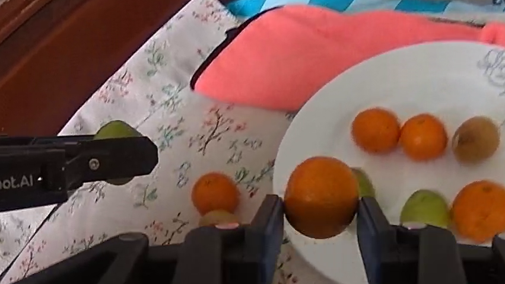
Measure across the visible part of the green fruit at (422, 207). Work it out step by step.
True size ≈ 2.4 cm
Endpoints: (404, 205), (449, 210)
Apparent size = √((449 - 404)² + (210 - 205)²) = 45 px
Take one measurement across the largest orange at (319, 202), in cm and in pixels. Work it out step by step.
True size ≈ 2.7 cm
Endpoints: (312, 237), (329, 157)
Apparent size = √((329 - 312)² + (237 - 157)²) = 82 px
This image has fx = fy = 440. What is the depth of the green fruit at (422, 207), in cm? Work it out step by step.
Depth = focal length × true size / apparent size = 440 × 2.4 / 45 = 23.5 cm
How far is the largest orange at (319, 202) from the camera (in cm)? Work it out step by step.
Depth = focal length × true size / apparent size = 440 × 2.7 / 82 = 14.5 cm
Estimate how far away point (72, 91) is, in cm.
41.0
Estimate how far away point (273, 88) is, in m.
0.361
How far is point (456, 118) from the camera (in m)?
0.291
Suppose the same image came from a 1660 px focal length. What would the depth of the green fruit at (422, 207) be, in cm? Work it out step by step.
Depth = focal length × true size / apparent size = 1660 × 2.4 / 45 = 88.5 cm
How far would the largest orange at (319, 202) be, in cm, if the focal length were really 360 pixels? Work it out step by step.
Depth = focal length × true size / apparent size = 360 × 2.7 / 82 = 11.9 cm
